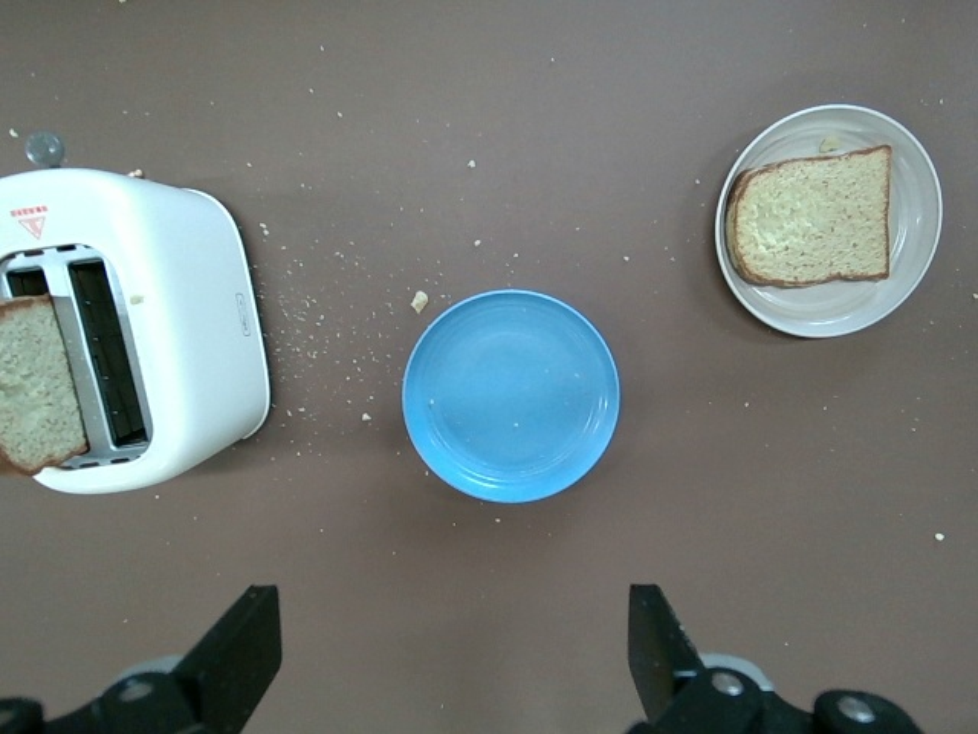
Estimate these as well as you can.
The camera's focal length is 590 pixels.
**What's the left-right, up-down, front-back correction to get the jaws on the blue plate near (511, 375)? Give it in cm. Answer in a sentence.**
The move that takes the tool tip to the blue plate, in its own frame, is 2.5 centimeters right, 2.6 centimeters up and 39.4 centimeters forward.

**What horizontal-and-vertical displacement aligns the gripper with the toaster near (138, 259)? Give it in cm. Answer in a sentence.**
Relative to where the gripper currently aims, the toaster lies 22.4 centimeters left and 11.7 centimeters up.

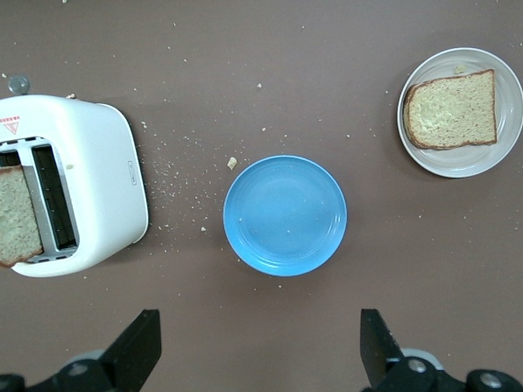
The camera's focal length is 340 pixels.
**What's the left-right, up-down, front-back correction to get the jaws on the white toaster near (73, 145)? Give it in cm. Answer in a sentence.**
The move that takes the tool tip to the white toaster, in its own frame, is 23.8 centimeters left, 9.2 centimeters up and 24.1 centimeters forward.

